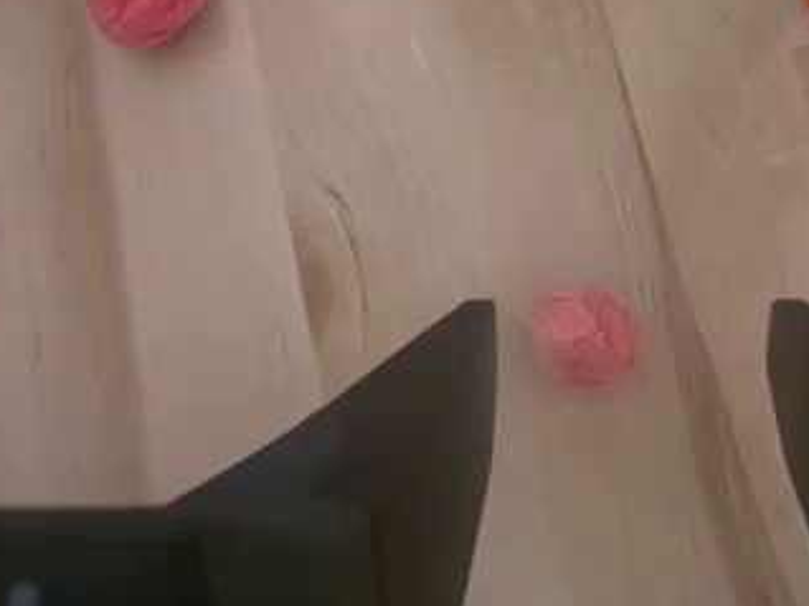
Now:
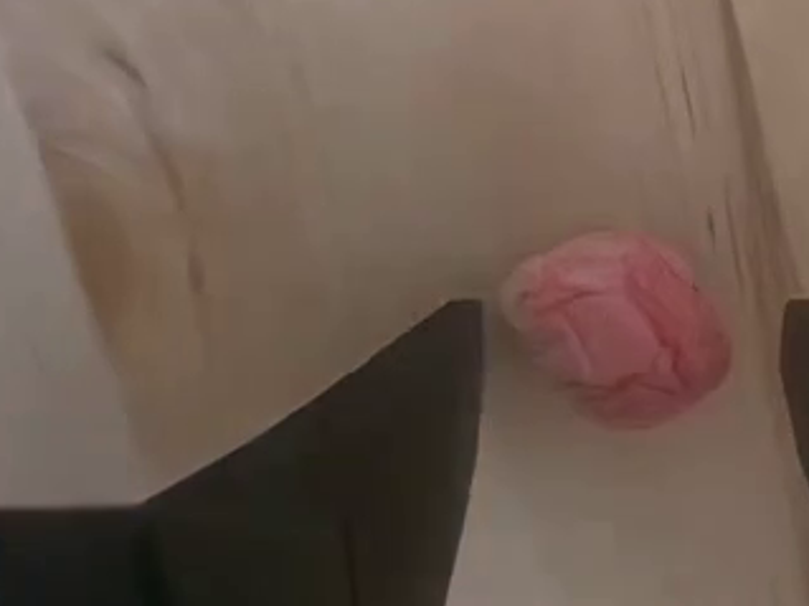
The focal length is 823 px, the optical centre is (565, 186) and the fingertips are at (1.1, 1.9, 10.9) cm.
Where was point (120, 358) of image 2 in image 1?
[320, 349]
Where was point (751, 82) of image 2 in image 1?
[661, 203]
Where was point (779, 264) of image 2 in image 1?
[680, 304]
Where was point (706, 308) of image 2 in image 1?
[632, 321]
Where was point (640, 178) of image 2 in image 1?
[599, 256]
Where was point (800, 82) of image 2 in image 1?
[689, 204]
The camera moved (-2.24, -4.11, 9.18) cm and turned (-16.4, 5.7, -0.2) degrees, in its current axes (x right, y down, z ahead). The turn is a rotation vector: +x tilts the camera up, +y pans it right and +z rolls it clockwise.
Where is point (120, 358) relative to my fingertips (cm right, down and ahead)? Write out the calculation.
In image 1: (320, 349)
Lens distortion: small
Corrected for the turn = (320, 349) rotated by (16.4, -5.7, 0.2) degrees = (232, 111)
Disparity in y = 111 − 358 = -247 px
Pixels from centre = 111 − 186 = -75 px
Depth = (focal length × move down − pixels from centre × move ahead) / disparity = (823 × (-4.11) − (-75) × 9.18) / (-247) = (-3382.53 − (-688.5)) / (-247) = -2694.03 / (-247) = 10.9 cm
Right of the camera = (x − centre x) × depth / focal length = (120 − 565) × 10.9 / 823 = -5.9 cm
Down from the camera = (y − centre y) × depth / focal length = (358 − 186) × 10.9 / 823 = 2.3 cm
From the fingertips = (right, down, depth) − fingertips = (-5.9, 2.3, 10.9) − (1.1, 1.9, 10.9) = (-7.0, 0.4, 0.0) cm
Would closing now pinch that exact spot? no
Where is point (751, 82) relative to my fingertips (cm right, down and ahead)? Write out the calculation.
In image 1: (661, 203)
Lens distortion: small
Corrected for the turn = (661, 203) rotated by (16.4, -5.7, 0.2) degrees = (580, -37)
Disparity in x = 580 − 751 = -171 px
Pixels from centre = 580 − 565 = 15 px
Depth = (focal length × move right − pixels from centre × move ahead) / disparity = (823 × (-2.24) − 15 × 9.18) / (-171) = (-1843.52 − 137.7) / (-171) = -1981.22 / (-171) = 11.6 cm
Right of the camera = (x − centre x) × depth / focal length = (751 − 565) × 11.6 / 823 = 2.6 cm
Down from the camera = (y − centre y) × depth / focal length = (82 − 186) × 11.6 / 823 = -1.5 cm
From the fingertips = (right, down, depth) − fingertips = (2.6, -1.5, 11.6) − (1.1, 1.9, 10.9) = (1.5, -3.4, 0.7) cm
Would closing now pinch that exact spot? no
